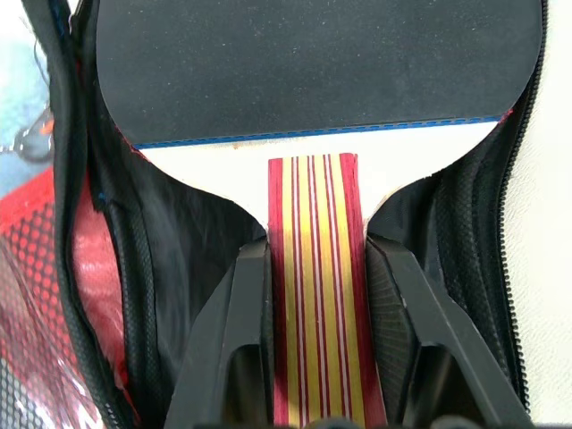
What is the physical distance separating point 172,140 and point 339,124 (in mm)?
48

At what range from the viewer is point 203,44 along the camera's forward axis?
0.10m

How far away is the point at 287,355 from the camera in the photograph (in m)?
0.08

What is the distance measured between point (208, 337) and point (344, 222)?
0.04 m

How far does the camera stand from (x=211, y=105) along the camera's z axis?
0.10 m

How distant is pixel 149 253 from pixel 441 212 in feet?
0.33

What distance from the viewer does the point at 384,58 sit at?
3.86 inches

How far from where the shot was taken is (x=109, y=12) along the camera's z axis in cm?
11.0

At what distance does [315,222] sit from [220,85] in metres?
0.05

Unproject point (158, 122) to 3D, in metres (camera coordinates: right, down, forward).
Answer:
(-0.036, -0.027, 0.104)

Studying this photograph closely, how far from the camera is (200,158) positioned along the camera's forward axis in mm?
101

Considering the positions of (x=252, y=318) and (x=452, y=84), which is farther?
(x=452, y=84)

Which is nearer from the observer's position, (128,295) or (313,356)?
(313,356)

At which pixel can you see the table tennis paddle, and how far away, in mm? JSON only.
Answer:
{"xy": [319, 72], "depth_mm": 100}

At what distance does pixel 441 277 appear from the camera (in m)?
0.11

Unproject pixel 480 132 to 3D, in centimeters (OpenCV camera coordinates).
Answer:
(5.4, -2.2, 9.5)

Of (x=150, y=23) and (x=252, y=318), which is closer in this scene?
(x=252, y=318)

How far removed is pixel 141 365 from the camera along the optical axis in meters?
0.12
